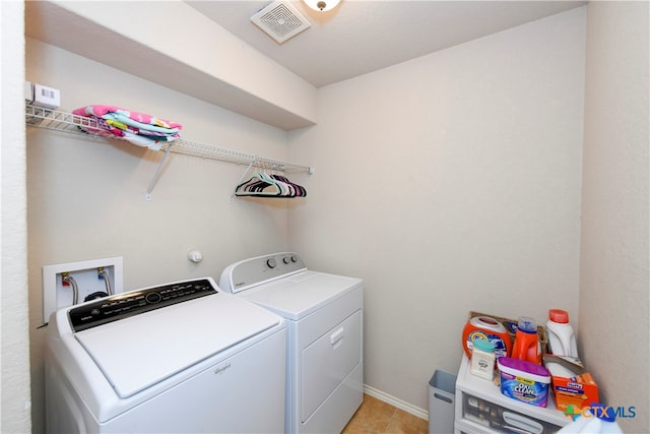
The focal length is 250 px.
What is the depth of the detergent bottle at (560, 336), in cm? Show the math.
Edges: (557, 308), (564, 356)
Physical size ≈ 24.0 cm
Size in the image = √((564 - 557)² + (356 - 308)²) = 49 px
Depth = focal length × physical size / size in the image = 250 × 24.0 / 49 = 122.4 cm
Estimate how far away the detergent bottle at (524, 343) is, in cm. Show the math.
Edges: (526, 317), (526, 361)
Physical size ≈ 21.7 cm
Size in the image = 361 - 317 = 44 px
Depth = focal length × physical size / size in the image = 250 × 21.7 / 44 = 123.3 cm
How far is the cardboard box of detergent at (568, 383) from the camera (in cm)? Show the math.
Edges: (552, 354), (568, 413)
Physical size ≈ 25.8 cm
Size in the image = √((568 - 552)² + (413 - 354)²) = 61 px
Depth = focal length × physical size / size in the image = 250 × 25.8 / 61 = 105.7 cm
